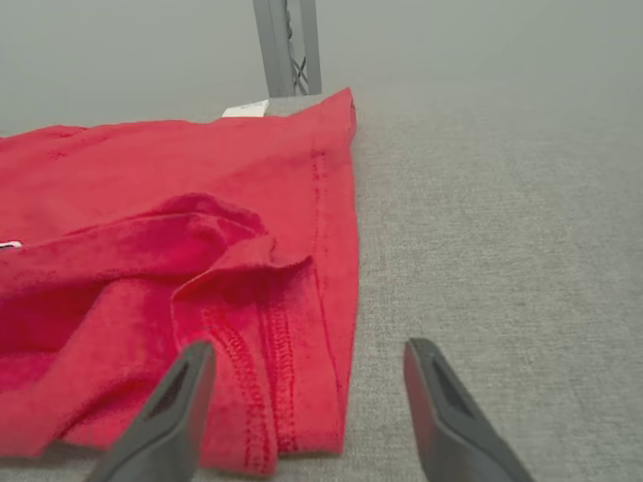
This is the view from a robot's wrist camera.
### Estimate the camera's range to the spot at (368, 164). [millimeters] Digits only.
248

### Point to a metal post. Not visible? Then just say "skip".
(279, 9)

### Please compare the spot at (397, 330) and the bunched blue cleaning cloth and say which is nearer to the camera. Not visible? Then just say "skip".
skip

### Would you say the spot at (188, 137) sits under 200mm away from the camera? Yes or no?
no

